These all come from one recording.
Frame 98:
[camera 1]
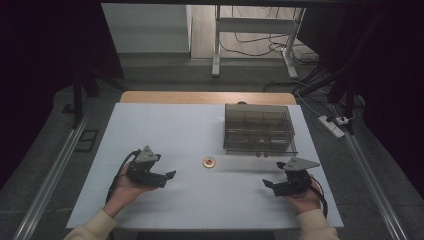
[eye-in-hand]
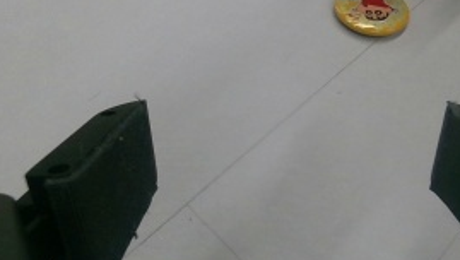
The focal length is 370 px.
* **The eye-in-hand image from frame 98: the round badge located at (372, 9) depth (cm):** 21.1
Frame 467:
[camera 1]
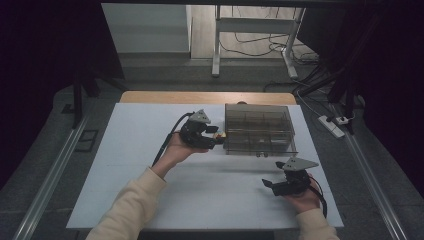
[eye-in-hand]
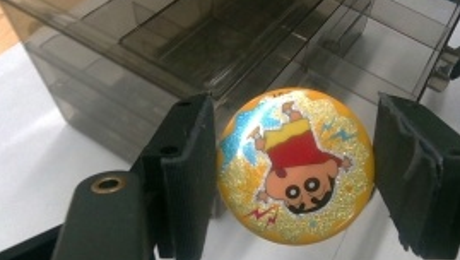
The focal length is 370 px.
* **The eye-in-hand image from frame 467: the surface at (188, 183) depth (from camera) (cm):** 7.7
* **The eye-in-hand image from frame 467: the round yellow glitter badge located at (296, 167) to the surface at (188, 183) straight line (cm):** 2.9
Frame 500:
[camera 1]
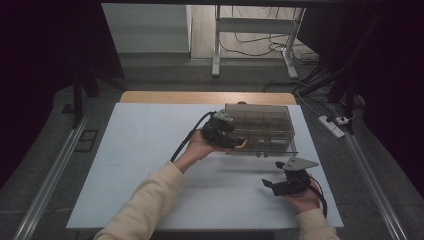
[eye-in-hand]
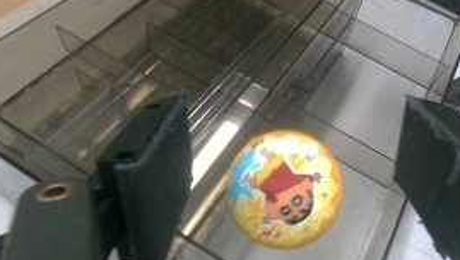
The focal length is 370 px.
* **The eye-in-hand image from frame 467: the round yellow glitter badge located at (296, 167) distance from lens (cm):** 9.1
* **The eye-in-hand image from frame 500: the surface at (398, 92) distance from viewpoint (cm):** 28.7
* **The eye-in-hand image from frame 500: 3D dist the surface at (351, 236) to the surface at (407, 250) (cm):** 3.5
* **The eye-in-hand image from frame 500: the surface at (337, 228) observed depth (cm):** 21.7
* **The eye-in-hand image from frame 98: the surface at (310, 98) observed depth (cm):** 18.9
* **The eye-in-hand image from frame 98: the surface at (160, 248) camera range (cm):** 15.2
